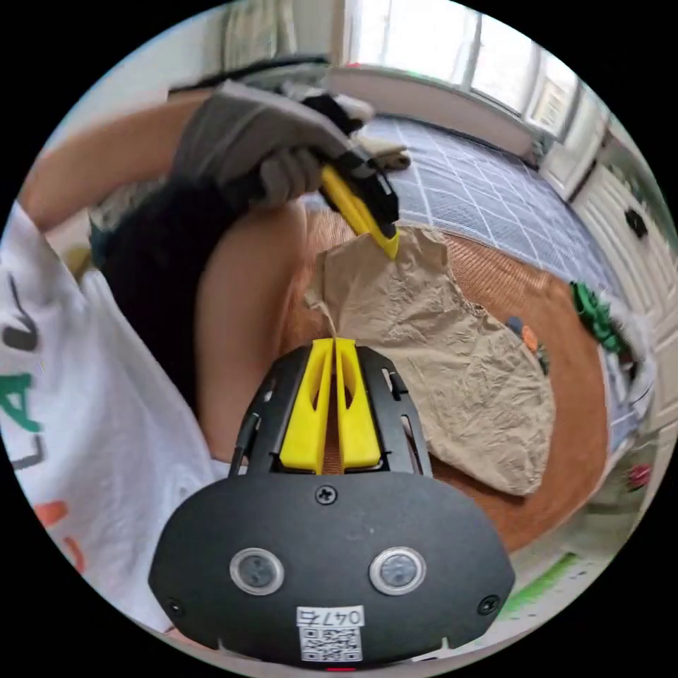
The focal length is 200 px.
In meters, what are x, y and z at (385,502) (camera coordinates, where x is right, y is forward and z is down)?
(0.012, 0.045, 0.043)

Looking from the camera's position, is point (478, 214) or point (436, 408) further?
point (478, 214)

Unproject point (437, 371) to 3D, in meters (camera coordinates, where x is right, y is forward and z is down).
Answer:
(0.169, 0.325, 0.045)

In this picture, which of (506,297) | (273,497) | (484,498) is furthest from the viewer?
(506,297)

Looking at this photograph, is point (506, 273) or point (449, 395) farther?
point (506, 273)

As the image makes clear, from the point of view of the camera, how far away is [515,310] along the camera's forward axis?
1.349 feet

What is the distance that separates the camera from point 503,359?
0.334 meters

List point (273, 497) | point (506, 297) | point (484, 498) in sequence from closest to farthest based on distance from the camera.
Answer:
point (273, 497)
point (484, 498)
point (506, 297)

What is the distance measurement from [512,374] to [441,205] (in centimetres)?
59.2

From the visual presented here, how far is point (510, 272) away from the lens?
0.459 metres

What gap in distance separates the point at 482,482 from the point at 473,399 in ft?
0.554

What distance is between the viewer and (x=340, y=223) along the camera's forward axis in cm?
46.2

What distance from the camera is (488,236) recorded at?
1.679ft

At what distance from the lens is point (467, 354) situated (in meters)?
0.338

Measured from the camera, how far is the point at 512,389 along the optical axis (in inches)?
12.42

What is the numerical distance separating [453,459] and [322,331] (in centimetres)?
31.9

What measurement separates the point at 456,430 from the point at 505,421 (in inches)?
4.88

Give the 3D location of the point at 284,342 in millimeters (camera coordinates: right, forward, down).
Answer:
(-105, 358, -6)

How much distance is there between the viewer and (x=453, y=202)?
0.559 metres

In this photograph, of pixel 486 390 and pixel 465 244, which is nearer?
pixel 486 390

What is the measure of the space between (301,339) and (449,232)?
1.735 feet

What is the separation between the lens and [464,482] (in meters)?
0.273

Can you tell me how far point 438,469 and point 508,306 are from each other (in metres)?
0.444
